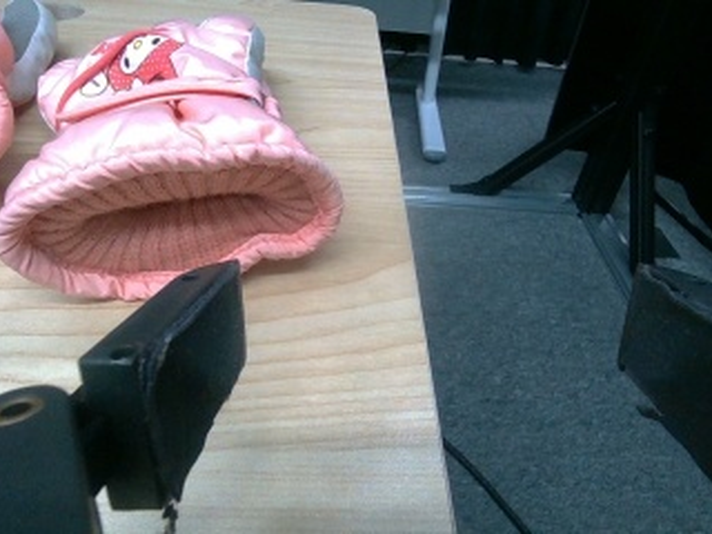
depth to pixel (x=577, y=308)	103 cm.
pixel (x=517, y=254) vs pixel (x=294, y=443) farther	Pixel (x=517, y=254).
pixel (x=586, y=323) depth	100 cm.
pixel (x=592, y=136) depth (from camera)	119 cm.
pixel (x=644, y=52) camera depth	87 cm.
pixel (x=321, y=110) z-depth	28 cm.
